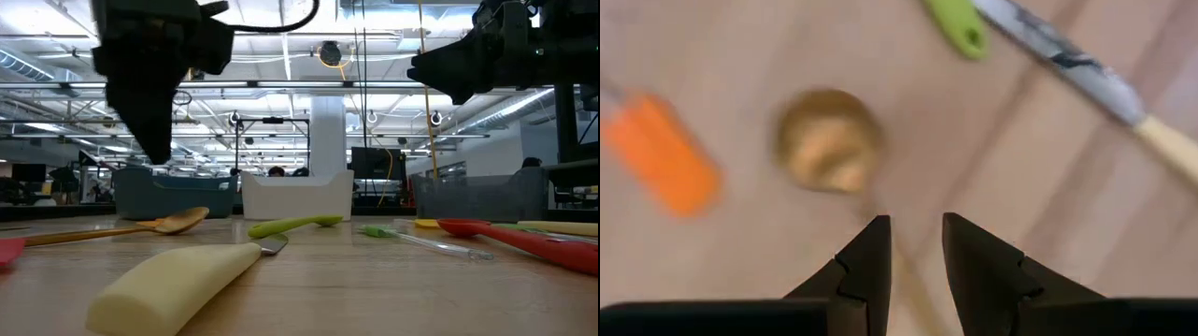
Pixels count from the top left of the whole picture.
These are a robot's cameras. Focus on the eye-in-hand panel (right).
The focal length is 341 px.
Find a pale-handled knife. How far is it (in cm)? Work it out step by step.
Location: (1098, 79)
Edges: (1091, 97), (1112, 71)
Size in pixels = √((1112 - 1091)² + (97 - 71)²) = 33 px
Real size ≈ 1.7 cm
Depth = focal length × real size / size in pixels = 341 × 1.7 / 33 = 17.6 cm
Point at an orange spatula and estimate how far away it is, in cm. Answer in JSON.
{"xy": [658, 168], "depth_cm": 16.1}
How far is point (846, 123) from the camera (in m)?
0.166
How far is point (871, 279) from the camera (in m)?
0.066
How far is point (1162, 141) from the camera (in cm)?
17.6
